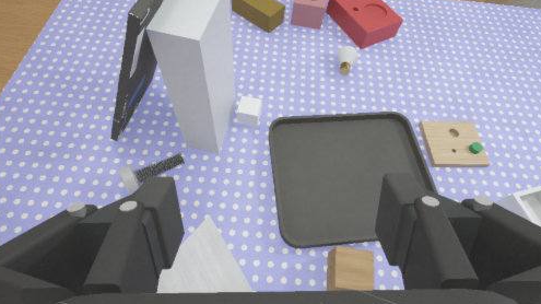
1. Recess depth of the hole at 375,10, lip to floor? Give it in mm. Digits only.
3
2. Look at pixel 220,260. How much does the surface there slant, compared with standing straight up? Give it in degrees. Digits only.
45
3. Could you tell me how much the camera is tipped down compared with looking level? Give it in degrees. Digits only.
61
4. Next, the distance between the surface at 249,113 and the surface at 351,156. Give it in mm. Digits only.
130
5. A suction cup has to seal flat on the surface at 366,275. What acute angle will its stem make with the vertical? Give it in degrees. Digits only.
0
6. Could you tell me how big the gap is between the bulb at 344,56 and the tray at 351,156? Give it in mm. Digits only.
64
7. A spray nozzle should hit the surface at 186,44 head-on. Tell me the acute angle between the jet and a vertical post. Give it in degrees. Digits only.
90
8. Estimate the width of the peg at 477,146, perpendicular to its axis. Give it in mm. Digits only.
13
